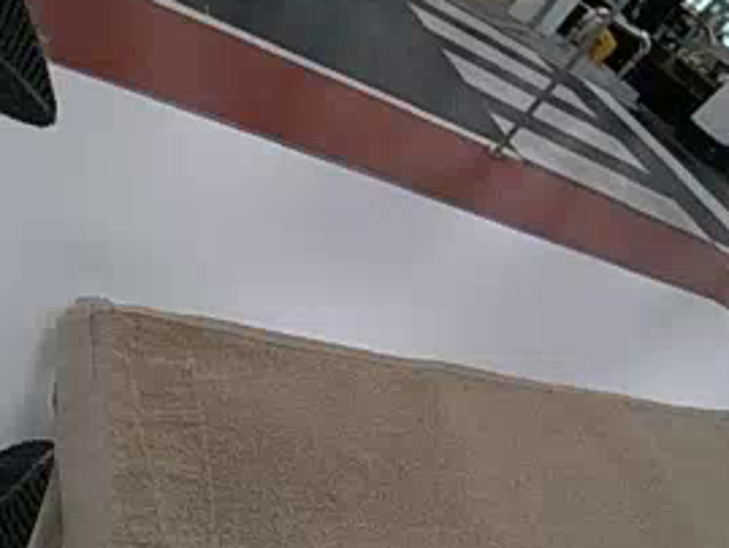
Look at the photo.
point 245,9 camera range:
3.15 meters
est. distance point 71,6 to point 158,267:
2.31 meters
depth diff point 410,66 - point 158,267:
3.71 meters
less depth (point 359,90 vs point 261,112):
point 261,112
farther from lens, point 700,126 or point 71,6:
point 700,126
